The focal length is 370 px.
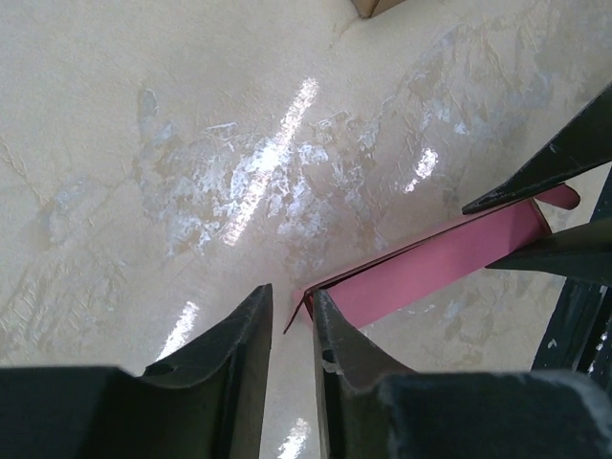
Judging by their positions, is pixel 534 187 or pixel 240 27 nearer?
pixel 534 187

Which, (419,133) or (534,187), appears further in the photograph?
(419,133)

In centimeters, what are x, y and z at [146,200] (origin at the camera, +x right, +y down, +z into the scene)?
(-11.1, -2.2, 24.9)

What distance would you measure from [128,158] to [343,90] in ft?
0.516

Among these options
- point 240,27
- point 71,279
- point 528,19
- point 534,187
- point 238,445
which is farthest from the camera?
point 528,19

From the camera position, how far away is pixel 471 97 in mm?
280

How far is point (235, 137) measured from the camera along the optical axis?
25.9 cm

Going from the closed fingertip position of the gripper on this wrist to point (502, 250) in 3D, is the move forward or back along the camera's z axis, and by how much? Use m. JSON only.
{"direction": "forward", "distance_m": 0.035}

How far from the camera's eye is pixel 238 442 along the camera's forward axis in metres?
0.058

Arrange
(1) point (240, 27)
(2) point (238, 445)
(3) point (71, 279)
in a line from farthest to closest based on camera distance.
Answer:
1. (1) point (240, 27)
2. (3) point (71, 279)
3. (2) point (238, 445)

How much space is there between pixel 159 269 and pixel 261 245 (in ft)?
0.228

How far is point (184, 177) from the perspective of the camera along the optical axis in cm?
25.3

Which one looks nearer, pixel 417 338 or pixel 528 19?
pixel 417 338

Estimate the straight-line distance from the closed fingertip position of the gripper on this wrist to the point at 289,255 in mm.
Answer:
110

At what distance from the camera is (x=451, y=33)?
0.282 m

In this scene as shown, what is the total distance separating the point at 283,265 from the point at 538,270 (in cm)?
15.1

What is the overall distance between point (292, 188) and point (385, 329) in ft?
0.388

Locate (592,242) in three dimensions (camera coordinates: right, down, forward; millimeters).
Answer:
(110, 4, 145)

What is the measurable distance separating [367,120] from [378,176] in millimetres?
41

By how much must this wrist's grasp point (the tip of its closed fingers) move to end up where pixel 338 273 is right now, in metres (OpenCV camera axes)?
(0.027, 0.004, 0.113)

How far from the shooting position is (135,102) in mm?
253

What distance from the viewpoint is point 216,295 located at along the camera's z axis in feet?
0.822

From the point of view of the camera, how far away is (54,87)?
0.248m

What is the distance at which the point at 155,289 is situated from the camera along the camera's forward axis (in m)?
0.246

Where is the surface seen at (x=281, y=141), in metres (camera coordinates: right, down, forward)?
(-0.021, -0.064, 0.262)

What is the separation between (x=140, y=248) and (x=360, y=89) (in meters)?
0.190

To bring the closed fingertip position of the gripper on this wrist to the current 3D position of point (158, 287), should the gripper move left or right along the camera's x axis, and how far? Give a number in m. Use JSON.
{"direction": "left", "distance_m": 0.094}
